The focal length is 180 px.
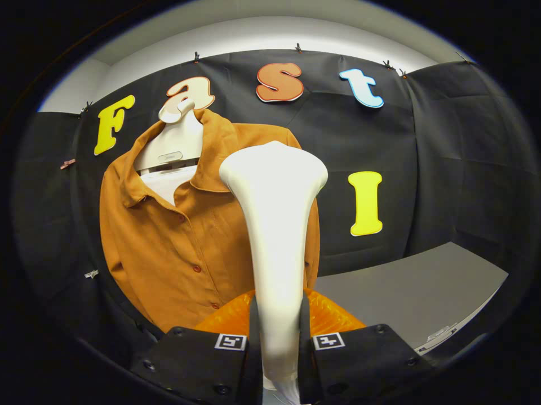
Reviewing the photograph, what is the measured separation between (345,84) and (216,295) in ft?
3.15

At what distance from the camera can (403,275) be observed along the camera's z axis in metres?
0.33

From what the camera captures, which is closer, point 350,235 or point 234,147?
point 234,147

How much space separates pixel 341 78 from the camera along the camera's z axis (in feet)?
1.97

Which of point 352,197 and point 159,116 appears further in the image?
point 352,197

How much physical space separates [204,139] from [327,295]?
41.1 cm

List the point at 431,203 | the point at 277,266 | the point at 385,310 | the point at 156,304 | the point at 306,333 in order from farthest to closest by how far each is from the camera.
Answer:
the point at 431,203
the point at 156,304
the point at 385,310
the point at 277,266
the point at 306,333

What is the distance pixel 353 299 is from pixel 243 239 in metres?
0.27

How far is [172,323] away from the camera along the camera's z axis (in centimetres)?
27.1

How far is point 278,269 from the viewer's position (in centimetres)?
10.8

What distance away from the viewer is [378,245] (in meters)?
0.76

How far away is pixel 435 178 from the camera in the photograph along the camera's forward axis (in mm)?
624

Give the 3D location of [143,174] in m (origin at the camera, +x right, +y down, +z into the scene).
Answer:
(-0.230, -0.061, 0.273)

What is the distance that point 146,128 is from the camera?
60.1 cm

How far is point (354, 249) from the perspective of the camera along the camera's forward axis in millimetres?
754

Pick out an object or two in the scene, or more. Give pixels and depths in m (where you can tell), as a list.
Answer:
- hanger [173,143]
- orange shirt [170,242]: 0.269 m
- white garment steamer [276,224]: 0.114 m

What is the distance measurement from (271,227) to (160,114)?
30.7 centimetres

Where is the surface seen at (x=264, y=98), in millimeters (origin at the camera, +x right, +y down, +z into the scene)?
(-32, -471, 615)
